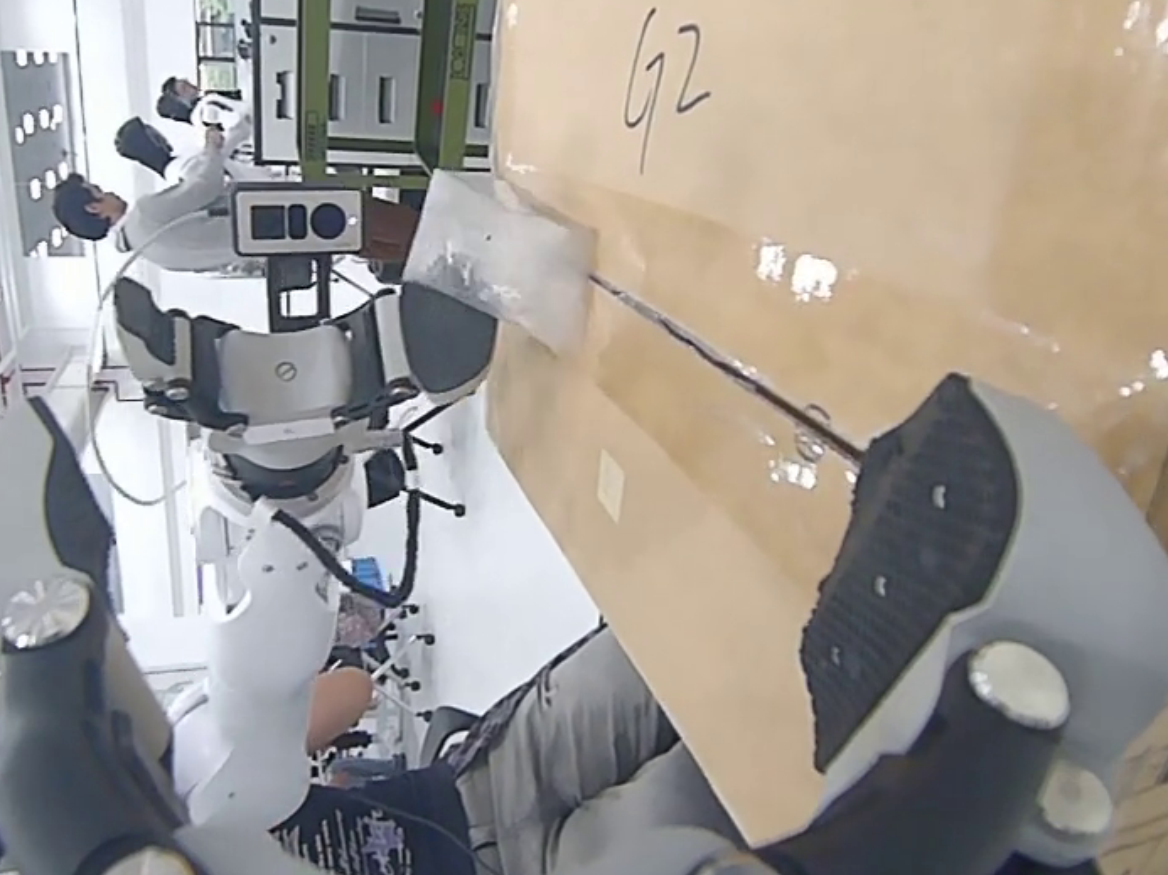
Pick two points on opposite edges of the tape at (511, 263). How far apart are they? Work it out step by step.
True size: about 4.4 cm
Edge pixels: (481, 309), (529, 209)
Size in pixels = sqrt((529 - 481)^2 + (309 - 209)^2) = 111 px
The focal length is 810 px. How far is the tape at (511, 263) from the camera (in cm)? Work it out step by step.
Distance = focal length * true size / size in pixels = 810 * 4.4 / 111 = 32.1 cm
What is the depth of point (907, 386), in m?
0.144
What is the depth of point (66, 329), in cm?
645.7
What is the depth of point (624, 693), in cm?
95.0
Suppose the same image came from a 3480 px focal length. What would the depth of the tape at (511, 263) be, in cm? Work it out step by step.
Distance = focal length * true size / size in pixels = 3480 * 4.4 / 111 = 137.9 cm
